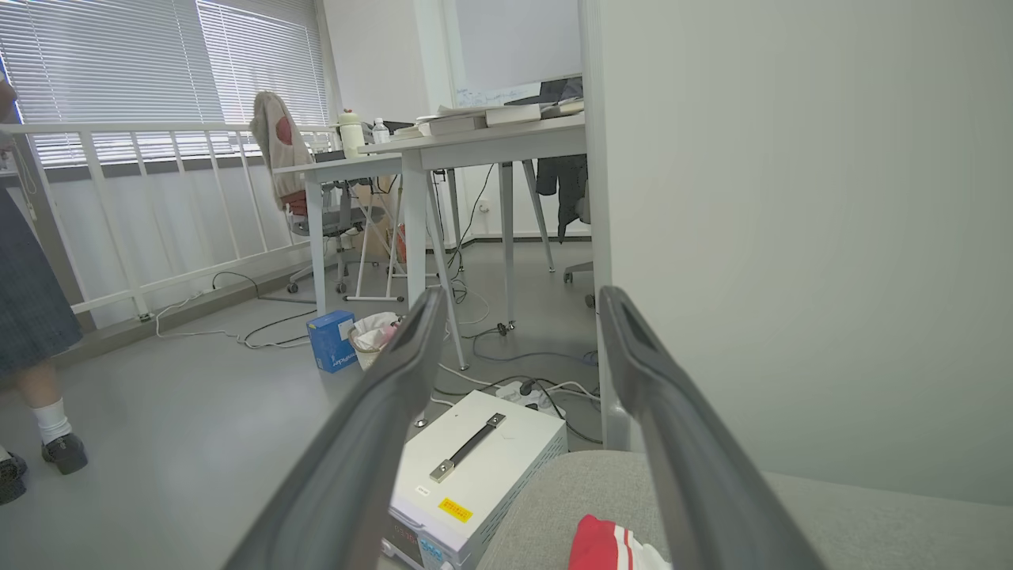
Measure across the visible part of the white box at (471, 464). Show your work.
Real size ≈ 32.1 cm
Edge pixels: (414, 538), (520, 404)
Size in the image = sqrt((520 - 414)^2 + (538 - 404)^2) = 171 px
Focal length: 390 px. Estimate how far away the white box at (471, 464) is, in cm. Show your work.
Depth = focal length * real size / size in the image = 390 * 32.1 / 171 = 73.2 cm
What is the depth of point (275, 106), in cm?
202.7
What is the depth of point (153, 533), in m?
0.827
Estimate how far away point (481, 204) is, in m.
3.168
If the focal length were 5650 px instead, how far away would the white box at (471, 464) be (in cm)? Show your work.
Depth = focal length * real size / size in the image = 5650 * 32.1 / 171 = 1060.6 cm
